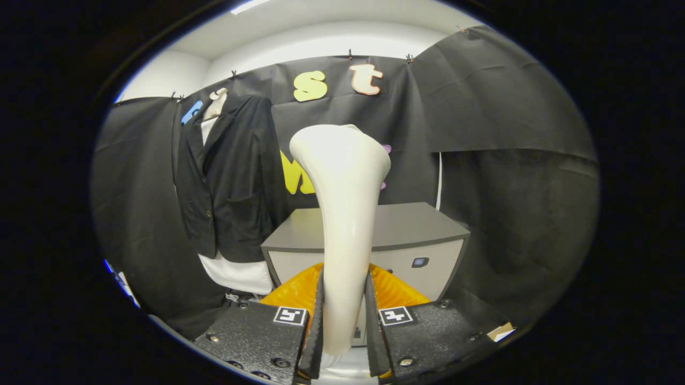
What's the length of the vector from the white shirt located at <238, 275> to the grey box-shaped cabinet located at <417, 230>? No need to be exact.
60 centimeters.

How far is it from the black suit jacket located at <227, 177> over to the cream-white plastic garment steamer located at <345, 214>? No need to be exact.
48 centimeters.

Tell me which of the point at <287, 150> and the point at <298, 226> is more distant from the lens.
The point at <287, 150>.

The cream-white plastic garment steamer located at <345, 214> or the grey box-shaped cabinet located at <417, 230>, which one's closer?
The cream-white plastic garment steamer.

